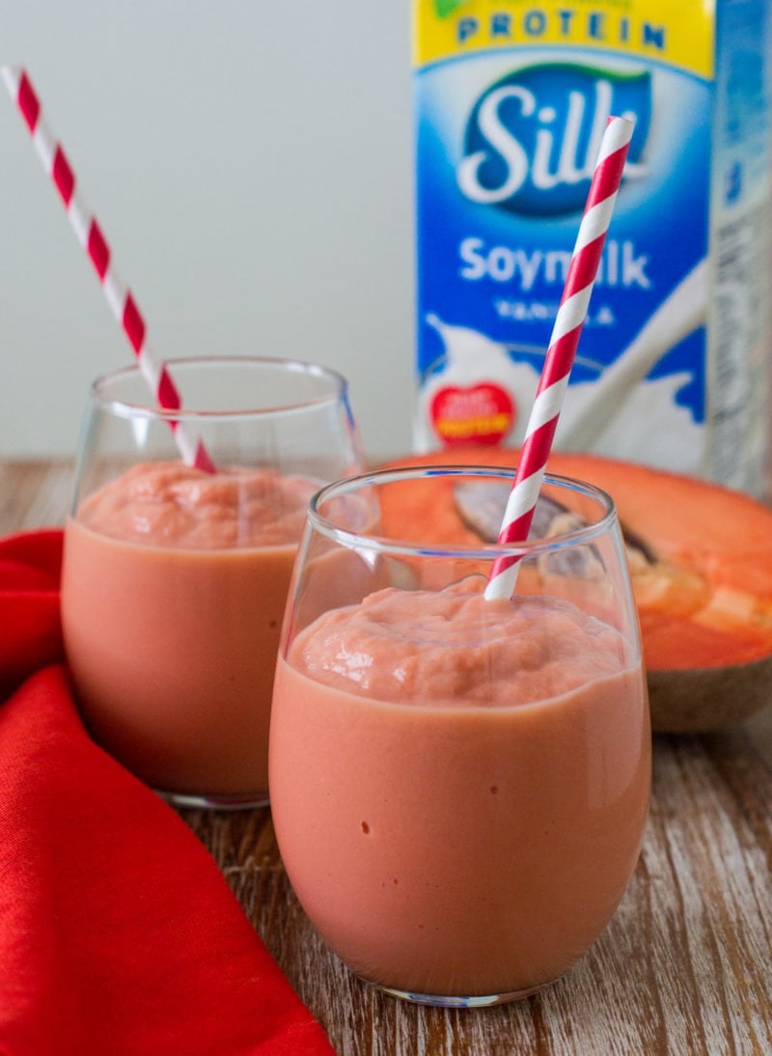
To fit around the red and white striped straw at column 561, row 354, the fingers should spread 0.6 centimetres.
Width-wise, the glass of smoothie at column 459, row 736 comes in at 8.5 centimetres.
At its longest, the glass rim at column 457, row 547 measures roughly 7.0 centimetres.
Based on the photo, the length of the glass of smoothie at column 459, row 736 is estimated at 12.0 centimetres.
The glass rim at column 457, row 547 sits 45.7 centimetres from the camera.
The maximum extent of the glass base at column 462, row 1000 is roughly 4.3 centimetres.
